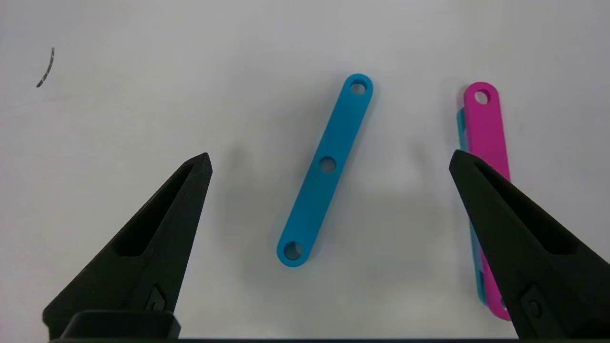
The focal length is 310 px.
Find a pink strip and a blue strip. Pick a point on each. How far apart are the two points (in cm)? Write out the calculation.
Pink strip: at (482, 115), depth ≈ 17.8 cm
Blue strip: at (297, 239), depth ≈ 16.6 cm
Offset in the image plane ≈ 12.7 cm
Depth offset = 17.8 − 16.6 = 1.2 cm
Total distance = √(offset in the image plane² + depth offset²) = √(12.7² + 1.2²) = 12.8 cm
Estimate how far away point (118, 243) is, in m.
0.081
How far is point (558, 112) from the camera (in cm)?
19.6
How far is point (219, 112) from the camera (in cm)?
18.7
